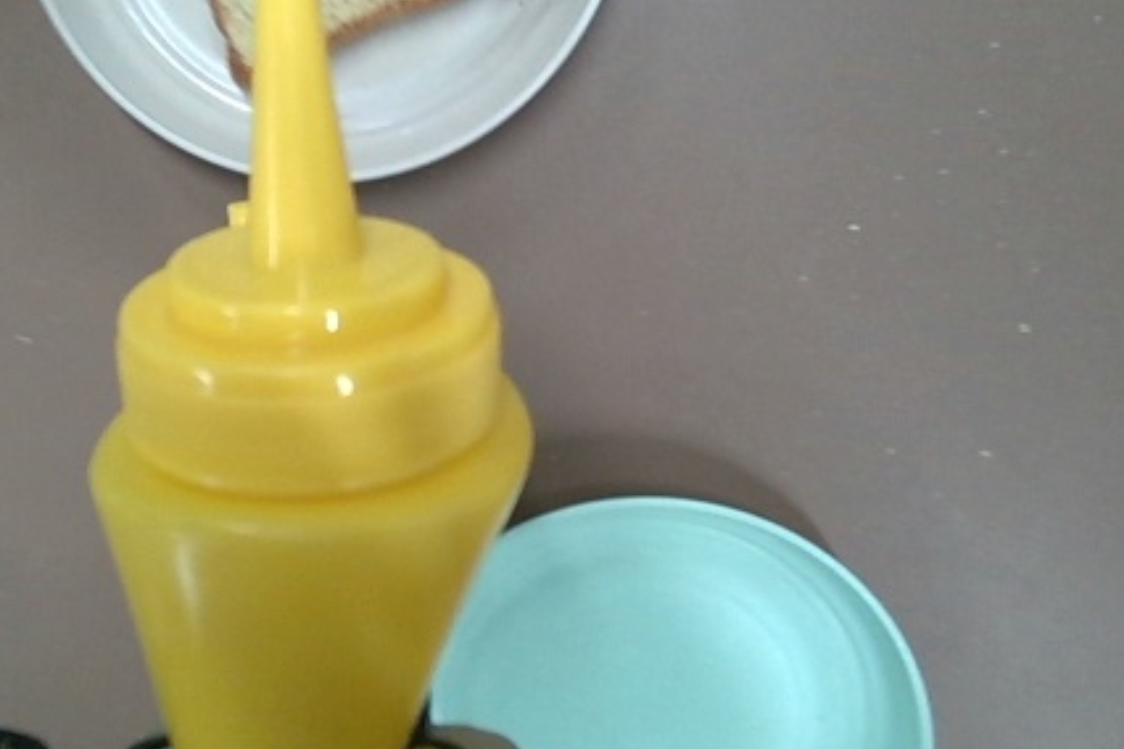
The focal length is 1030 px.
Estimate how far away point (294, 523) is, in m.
0.091
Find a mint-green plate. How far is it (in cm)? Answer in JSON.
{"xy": [679, 642], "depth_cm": 37.8}
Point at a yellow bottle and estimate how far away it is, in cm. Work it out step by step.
Pixel: (310, 468)
Endpoints: (121, 401), (492, 539)
Apparent size = sqrt((492 - 121)^2 + (539 - 401)^2) = 396 px
True size: about 3.8 cm
Distance from the camera = focal length * true size / apparent size = 1030 * 3.8 / 396 = 9.9 cm
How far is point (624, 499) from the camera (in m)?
0.374
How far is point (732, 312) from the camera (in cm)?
35.7
